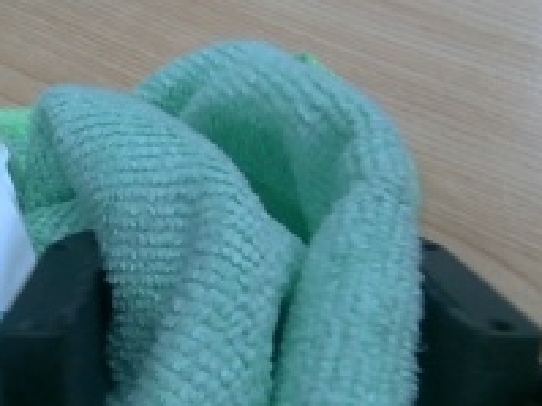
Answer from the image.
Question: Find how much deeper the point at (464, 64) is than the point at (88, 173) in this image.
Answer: 82 millimetres

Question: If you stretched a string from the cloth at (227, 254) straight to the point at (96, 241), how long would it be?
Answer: 26 millimetres

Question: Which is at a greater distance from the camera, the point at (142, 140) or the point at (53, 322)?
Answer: the point at (142, 140)

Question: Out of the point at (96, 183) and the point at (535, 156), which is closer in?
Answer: the point at (96, 183)

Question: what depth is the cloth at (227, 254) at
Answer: 80 millimetres

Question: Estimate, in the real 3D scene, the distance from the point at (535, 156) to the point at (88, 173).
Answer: 112 millimetres

